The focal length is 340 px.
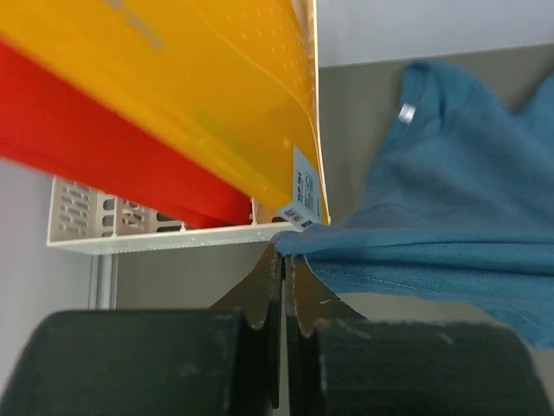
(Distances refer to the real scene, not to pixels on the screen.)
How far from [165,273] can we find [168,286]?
1.8cm

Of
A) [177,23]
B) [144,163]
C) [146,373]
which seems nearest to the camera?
[146,373]

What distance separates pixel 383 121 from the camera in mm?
476

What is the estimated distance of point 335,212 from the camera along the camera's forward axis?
45.2cm

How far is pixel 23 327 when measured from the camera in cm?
38.0

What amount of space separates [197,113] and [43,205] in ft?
1.121

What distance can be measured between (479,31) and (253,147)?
0.406 metres

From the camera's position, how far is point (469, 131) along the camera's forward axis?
0.440 metres

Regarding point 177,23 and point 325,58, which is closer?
point 177,23

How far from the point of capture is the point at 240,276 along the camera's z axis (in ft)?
1.458

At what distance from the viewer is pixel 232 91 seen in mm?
227

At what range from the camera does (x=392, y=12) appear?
413 millimetres

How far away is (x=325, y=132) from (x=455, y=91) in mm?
183

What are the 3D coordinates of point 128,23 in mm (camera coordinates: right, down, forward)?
(-69, -84, 152)

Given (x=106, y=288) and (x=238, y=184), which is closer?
(x=238, y=184)

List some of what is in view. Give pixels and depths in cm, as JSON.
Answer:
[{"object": "white neck label", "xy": [405, 111], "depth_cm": 46.5}, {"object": "perforated crate", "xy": [156, 238], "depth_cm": 39.1}]

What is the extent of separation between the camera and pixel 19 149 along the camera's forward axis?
0.182 metres

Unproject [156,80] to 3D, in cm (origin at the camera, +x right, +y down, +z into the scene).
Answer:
(-6.2, -6.3, 16.6)
